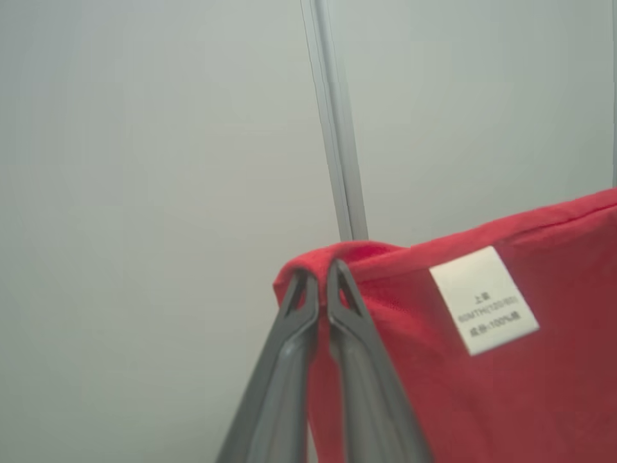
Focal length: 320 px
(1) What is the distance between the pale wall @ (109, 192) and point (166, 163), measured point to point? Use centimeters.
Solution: 9.3 cm
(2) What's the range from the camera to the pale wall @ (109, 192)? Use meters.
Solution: 0.489 m
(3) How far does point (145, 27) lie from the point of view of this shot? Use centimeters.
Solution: 48.1 cm
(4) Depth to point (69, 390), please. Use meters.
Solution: 0.489 m
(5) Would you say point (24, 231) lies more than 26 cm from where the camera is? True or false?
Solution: true
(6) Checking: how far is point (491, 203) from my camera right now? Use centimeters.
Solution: 80.4 cm
